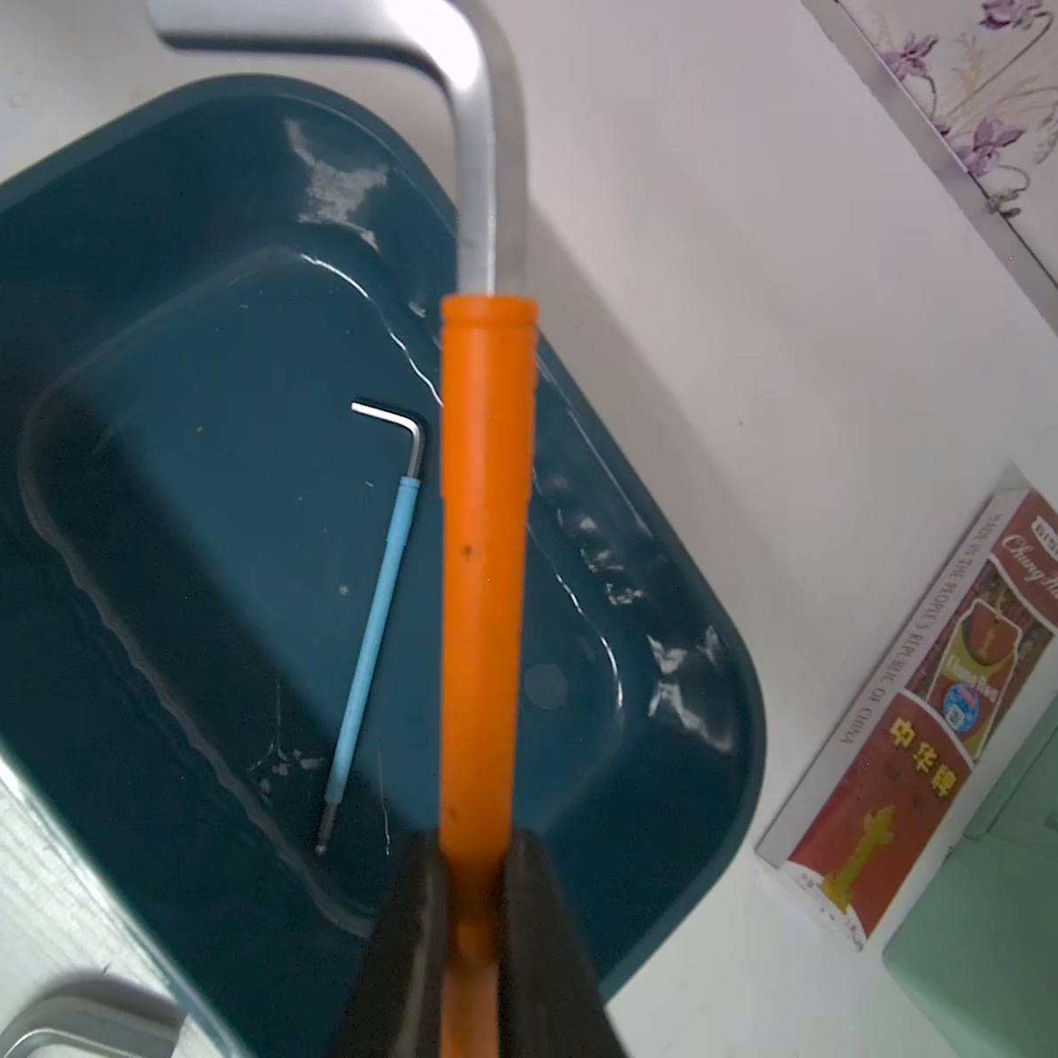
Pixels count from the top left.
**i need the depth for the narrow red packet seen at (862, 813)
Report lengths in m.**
0.239 meters

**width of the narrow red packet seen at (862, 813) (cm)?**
5.4 centimeters

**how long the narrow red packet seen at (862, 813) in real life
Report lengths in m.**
0.200 meters

